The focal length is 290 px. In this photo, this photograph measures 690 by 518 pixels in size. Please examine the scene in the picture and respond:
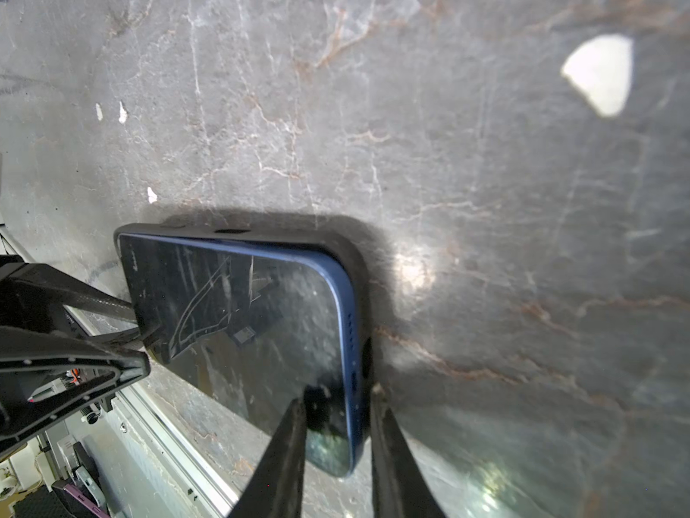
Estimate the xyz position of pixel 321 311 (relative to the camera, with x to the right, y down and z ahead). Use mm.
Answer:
(-7, 13, 82)

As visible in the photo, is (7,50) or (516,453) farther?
(7,50)

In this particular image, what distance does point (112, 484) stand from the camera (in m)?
0.455

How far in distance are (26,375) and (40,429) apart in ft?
0.087

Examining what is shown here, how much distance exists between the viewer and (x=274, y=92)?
90 mm

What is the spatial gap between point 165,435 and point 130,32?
0.877 ft

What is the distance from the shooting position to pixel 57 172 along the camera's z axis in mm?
229

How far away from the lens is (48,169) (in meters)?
0.244

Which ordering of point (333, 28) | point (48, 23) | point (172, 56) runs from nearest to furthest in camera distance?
point (333, 28) → point (172, 56) → point (48, 23)

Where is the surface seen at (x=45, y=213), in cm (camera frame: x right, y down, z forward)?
(-30.6, -4.4, 28.7)

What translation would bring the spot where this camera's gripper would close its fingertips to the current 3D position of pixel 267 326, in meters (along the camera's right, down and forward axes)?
(-0.021, -0.027, 0.000)

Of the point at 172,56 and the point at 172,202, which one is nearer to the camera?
the point at 172,56

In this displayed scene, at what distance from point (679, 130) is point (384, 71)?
5.5cm

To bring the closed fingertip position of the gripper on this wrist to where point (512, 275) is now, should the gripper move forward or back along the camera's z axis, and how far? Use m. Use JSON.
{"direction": "back", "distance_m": 0.028}

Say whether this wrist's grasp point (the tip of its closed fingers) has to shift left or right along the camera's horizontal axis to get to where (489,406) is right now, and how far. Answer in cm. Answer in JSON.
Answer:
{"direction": "right", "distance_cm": 4.2}

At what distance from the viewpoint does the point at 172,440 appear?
0.239m

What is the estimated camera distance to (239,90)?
97mm

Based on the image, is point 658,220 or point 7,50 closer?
point 658,220

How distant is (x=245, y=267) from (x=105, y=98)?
141mm

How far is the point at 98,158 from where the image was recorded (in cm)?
17.7

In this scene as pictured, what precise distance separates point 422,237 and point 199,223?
10.5cm

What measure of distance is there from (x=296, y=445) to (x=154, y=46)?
150 millimetres

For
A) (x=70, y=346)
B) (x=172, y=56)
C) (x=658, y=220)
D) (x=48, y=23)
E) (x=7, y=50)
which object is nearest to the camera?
(x=658, y=220)

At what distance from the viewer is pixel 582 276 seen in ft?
0.201

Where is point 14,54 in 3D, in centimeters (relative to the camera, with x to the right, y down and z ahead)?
(-25.7, -14.8, 21.3)

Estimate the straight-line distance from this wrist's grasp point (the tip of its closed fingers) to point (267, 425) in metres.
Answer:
0.034

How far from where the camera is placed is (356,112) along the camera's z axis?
0.077 meters
